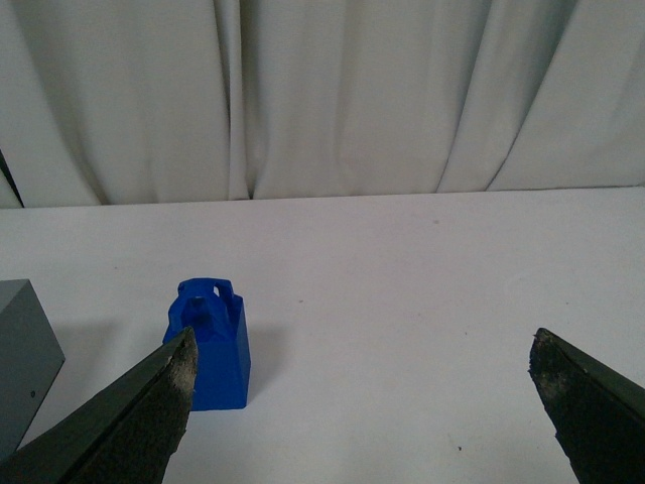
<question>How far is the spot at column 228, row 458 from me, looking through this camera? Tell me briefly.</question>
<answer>Depth: 26.4 centimetres.</answer>
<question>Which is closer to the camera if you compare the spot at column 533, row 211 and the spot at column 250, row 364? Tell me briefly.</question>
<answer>The spot at column 250, row 364 is closer.</answer>
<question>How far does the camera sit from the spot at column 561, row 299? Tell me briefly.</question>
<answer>42.1 centimetres.</answer>
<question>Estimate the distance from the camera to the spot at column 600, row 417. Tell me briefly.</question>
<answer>Approximately 7.7 centimetres.</answer>
